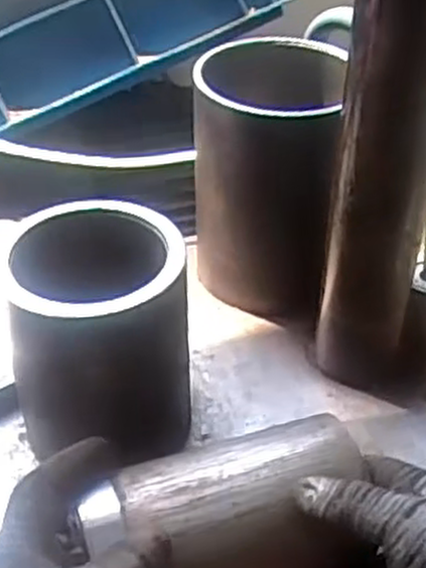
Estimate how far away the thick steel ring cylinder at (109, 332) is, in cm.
51.3
